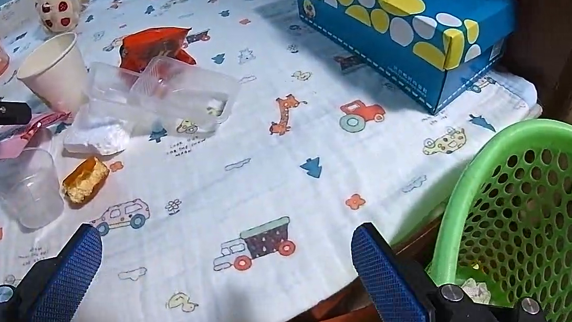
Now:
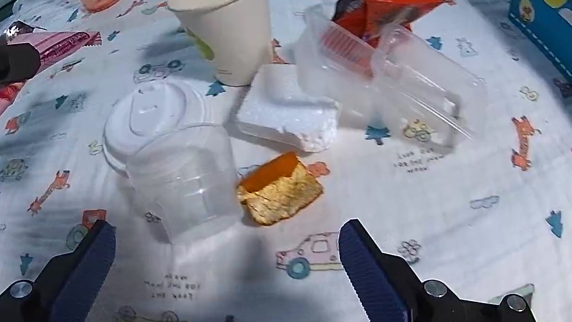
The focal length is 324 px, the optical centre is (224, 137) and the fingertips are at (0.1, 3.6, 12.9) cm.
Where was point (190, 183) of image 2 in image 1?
[35, 191]
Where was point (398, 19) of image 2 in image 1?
[162, 51]
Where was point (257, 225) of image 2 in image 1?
[78, 207]
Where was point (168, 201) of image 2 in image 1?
[25, 205]
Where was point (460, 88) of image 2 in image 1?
[225, 89]
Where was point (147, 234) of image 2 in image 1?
[19, 227]
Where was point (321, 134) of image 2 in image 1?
[109, 141]
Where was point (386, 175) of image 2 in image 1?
[159, 160]
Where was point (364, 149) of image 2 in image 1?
[147, 146]
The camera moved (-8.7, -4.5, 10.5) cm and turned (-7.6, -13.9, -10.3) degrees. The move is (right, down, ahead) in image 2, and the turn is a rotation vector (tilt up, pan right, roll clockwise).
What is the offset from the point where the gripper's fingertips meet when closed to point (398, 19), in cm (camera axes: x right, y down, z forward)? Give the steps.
Same point in image 1: (162, 51)
Lens distortion: too large to triangulate
Depth by eye ~ 18.2 cm
Right of the camera ~ 11.6 cm
Down from the camera ~ -7.9 cm
Offset = (right, down, depth) - fingertips = (11.6, -7.9, 18.2) - (0.1, 3.6, 12.9) = (11.5, -11.5, 5.3) cm
If I closed now, would that point be between the fingertips? no
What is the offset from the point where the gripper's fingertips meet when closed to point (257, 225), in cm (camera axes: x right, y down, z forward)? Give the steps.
Same point in image 1: (78, 207)
Lens distortion: too large to triangulate
Depth by eye ~ 18.6 cm
Right of the camera ~ 2.0 cm
Down from the camera ~ 5.2 cm
Offset = (right, down, depth) - fingertips = (2.0, 5.2, 18.6) - (0.1, 3.6, 12.9) = (1.9, 1.6, 5.7) cm
If I closed now, would that point be between the fingertips? no
